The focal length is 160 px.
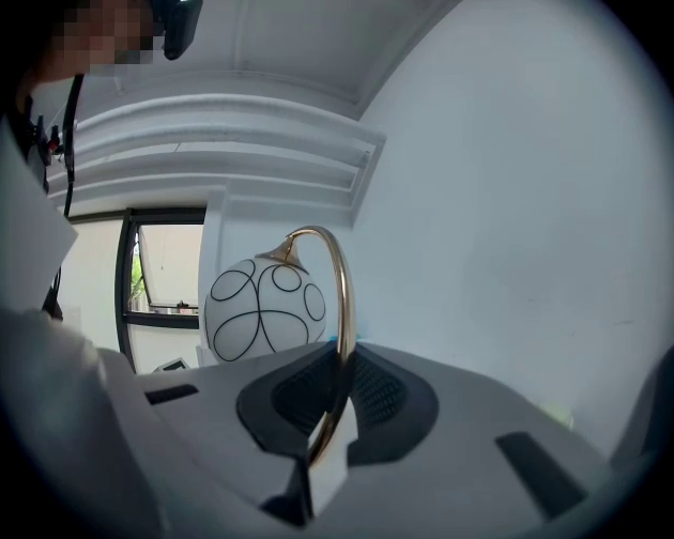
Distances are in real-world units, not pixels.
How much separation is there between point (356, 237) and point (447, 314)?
0.785m

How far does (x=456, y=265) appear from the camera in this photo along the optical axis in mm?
500

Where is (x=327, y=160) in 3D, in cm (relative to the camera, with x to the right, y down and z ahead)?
(-6.8, -78.2, 103.1)

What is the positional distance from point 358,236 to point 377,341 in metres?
0.703

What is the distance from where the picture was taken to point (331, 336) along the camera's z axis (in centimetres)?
107.6

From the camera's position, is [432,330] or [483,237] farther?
[432,330]

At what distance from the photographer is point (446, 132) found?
454mm

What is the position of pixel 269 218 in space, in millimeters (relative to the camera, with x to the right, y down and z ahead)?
(-455, -338, 1009)

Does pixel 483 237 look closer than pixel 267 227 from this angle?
Yes

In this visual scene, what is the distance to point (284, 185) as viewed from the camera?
1062 millimetres

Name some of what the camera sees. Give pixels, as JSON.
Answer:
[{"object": "curved gold stem", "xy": [342, 317]}]

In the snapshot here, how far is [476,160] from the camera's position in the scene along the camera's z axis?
38.0cm

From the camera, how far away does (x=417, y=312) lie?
663 mm

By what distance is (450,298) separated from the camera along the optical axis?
518mm

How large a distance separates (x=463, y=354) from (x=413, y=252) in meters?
0.461

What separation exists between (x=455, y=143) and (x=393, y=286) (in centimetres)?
70.0

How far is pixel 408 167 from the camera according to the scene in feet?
2.229
